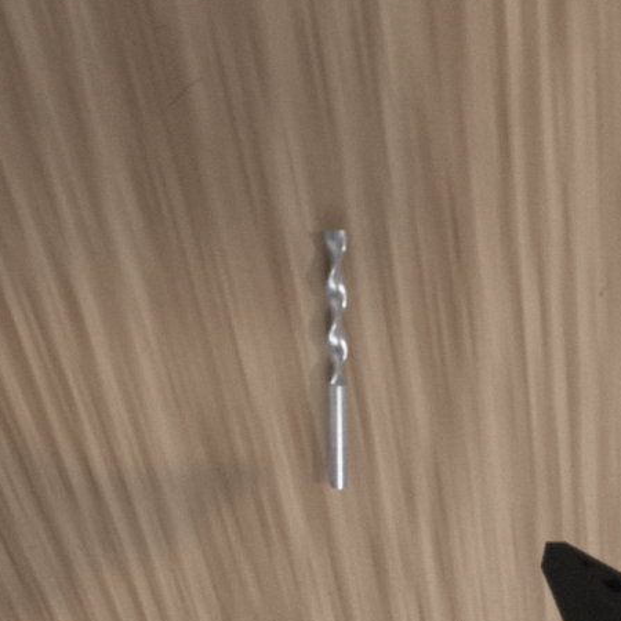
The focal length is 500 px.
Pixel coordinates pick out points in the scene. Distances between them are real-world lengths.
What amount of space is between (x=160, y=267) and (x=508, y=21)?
0.101m

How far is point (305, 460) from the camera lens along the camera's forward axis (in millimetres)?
146

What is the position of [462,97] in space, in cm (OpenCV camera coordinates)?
(3.6, -5.0, 12.1)

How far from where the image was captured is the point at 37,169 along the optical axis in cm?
12.7

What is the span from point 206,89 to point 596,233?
103 millimetres

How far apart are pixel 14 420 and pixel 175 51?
0.360 feet

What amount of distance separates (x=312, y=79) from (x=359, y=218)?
3.4 cm

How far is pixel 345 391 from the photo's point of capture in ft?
0.445

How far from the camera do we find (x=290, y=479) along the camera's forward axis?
0.486 feet

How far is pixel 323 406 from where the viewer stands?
142 millimetres

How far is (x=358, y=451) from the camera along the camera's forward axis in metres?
0.146

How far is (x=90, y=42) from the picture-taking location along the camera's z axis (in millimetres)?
119

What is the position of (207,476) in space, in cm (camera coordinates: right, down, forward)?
(-3.1, 5.0, 14.8)

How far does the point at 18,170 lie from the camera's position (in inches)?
4.99

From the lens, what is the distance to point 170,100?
0.122 m

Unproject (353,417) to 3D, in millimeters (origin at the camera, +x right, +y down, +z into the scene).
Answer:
(12, 31, 143)
